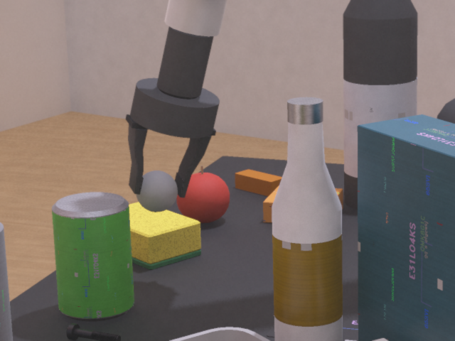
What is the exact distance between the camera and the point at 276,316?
1108 mm

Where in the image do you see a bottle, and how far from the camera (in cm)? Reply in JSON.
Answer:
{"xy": [307, 234], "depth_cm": 106.7}

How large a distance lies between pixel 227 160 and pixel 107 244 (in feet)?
1.96

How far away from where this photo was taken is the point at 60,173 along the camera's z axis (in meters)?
5.15

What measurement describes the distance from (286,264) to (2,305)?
24.6 centimetres

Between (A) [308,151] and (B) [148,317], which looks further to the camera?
(B) [148,317]

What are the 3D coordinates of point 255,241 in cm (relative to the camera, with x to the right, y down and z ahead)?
(3.2, 8.0, 143.8)

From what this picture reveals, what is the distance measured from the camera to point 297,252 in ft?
3.52

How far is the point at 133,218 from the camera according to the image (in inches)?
55.31

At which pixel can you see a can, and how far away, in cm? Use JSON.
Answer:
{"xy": [93, 256], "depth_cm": 120.0}

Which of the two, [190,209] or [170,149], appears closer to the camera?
[190,209]

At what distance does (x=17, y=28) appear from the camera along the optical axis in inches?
231.83

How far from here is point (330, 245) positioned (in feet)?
3.53

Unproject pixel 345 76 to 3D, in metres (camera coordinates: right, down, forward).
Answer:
(0.140, -0.112, 1.520)

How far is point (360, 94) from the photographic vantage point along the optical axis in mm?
1501

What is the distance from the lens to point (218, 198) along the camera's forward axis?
4.862ft

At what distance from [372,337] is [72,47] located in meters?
5.19

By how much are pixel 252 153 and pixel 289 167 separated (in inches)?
168.67

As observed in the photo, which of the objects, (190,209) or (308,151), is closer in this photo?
(308,151)
